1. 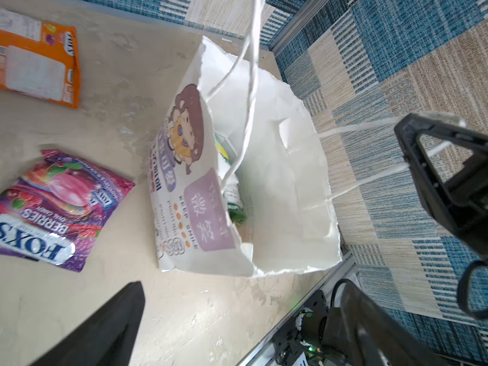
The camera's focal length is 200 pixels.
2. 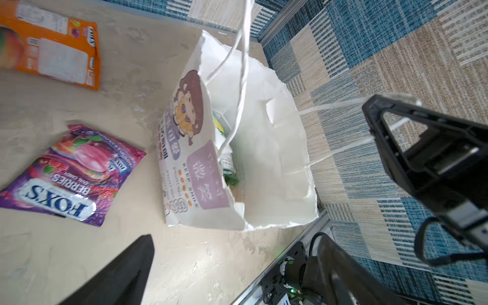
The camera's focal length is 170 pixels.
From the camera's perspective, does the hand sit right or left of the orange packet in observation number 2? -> right
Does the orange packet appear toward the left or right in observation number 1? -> left
